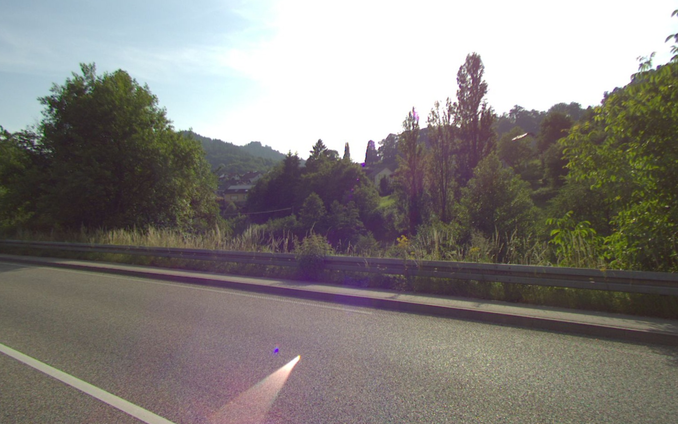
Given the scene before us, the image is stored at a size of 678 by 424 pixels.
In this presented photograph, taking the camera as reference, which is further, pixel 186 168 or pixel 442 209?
pixel 442 209

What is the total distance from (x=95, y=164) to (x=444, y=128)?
2453 inches

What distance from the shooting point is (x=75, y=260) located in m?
17.8

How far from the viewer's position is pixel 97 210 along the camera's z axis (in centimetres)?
2366

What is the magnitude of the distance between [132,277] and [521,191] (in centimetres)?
2172

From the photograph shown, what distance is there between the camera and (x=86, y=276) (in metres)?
13.0

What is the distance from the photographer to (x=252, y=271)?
1192 centimetres

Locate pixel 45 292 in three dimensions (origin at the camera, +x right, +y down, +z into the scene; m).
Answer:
(-6.41, 1.72, 10.01)

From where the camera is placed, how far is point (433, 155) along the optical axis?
7479 centimetres

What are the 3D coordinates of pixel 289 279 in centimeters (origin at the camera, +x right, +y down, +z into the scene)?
(-117, 156, 1093)

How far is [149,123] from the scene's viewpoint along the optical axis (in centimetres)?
2331

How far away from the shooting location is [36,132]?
25277mm

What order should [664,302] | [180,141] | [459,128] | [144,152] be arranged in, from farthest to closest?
[459,128] → [180,141] → [144,152] → [664,302]

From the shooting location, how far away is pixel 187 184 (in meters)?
24.7

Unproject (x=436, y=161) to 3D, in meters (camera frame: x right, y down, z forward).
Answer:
(15.76, -7.96, 74.62)

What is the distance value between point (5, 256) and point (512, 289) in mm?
23095

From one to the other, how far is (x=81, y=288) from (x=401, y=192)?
71.6m

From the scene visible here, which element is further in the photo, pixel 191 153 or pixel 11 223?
pixel 11 223

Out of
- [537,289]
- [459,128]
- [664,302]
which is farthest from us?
[459,128]

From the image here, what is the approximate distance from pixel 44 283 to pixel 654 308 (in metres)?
12.9

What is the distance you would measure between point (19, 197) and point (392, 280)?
76.1 ft

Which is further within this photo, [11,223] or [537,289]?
[11,223]

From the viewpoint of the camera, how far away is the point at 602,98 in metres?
8.03
